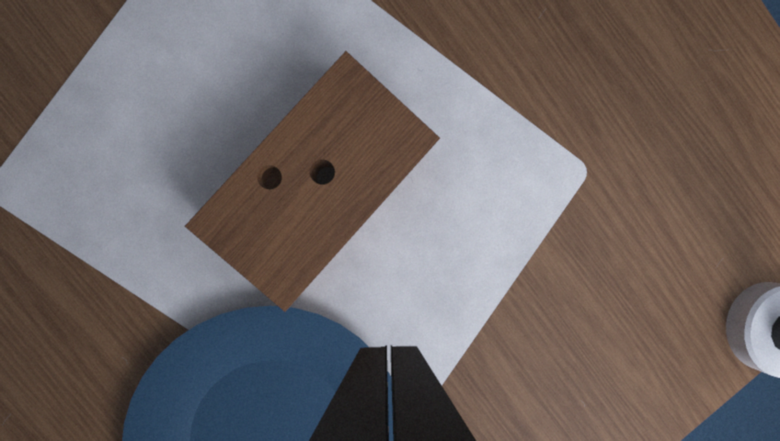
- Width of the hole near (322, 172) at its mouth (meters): 0.020
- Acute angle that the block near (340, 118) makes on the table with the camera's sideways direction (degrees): 48
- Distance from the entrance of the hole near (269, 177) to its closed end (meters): 0.014
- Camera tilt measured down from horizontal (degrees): 85
